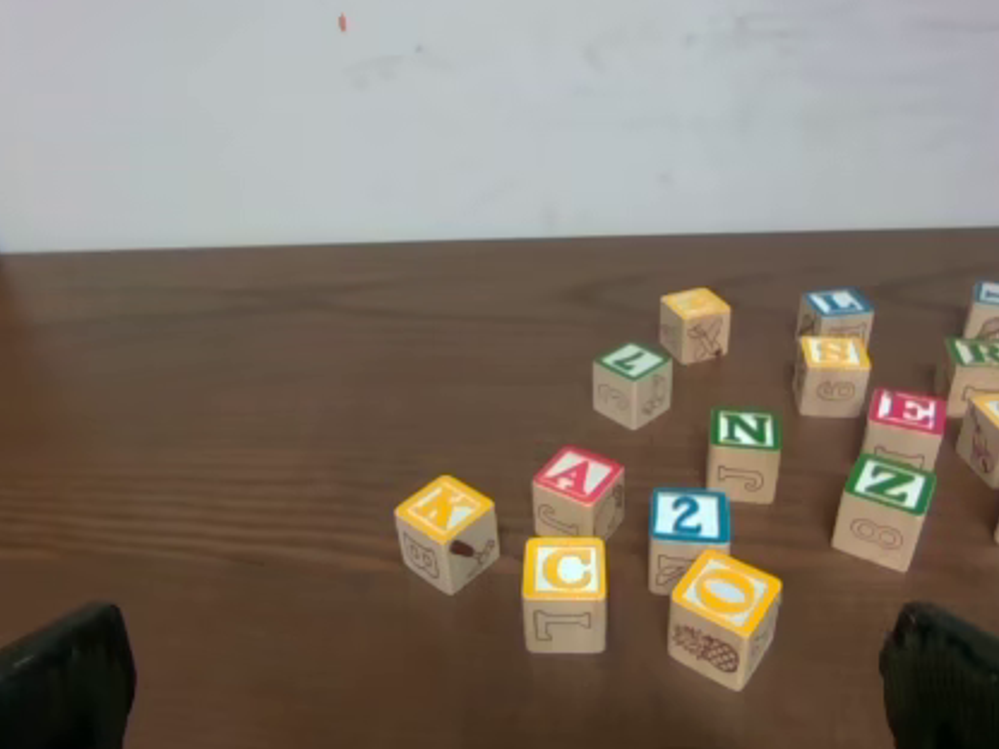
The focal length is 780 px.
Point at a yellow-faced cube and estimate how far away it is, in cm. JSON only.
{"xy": [450, 536], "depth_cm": 30.1}
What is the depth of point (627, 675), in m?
0.277
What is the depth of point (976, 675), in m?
0.078
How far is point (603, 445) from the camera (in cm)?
39.1
